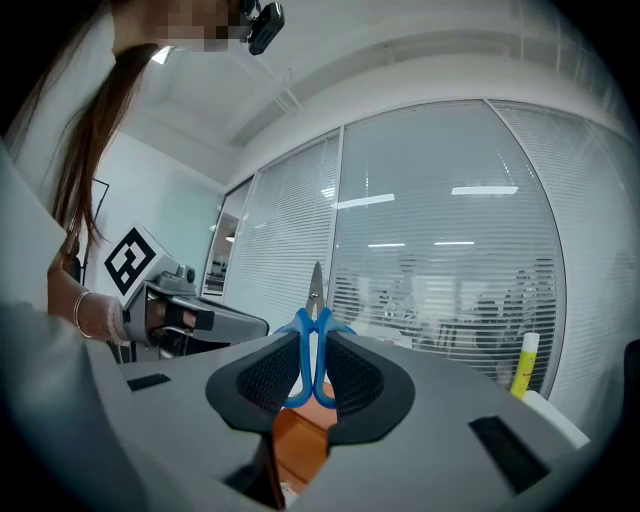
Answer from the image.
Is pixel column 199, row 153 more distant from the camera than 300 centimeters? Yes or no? No.
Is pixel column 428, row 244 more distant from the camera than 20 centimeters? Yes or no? Yes.
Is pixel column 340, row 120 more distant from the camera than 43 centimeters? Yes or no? Yes.
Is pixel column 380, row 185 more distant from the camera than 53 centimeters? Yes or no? Yes.
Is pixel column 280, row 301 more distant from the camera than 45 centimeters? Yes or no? Yes.
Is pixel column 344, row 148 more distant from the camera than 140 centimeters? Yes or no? No.
